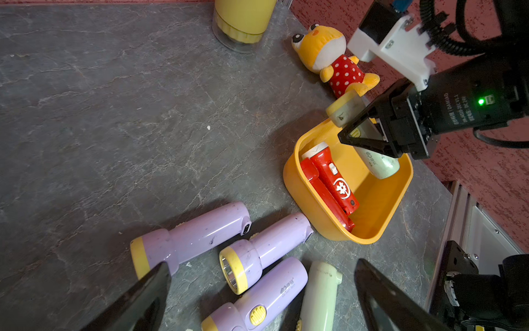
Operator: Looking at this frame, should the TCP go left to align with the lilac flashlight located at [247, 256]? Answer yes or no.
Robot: yes
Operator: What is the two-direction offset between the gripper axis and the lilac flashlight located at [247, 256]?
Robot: 1.6 cm to the left and 8.1 cm down
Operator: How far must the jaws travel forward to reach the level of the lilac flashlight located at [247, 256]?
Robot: 7.0 cm
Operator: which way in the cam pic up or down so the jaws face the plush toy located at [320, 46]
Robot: up
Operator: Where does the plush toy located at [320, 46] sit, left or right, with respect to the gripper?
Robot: right
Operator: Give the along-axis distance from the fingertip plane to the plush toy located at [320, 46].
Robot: 41.1 cm
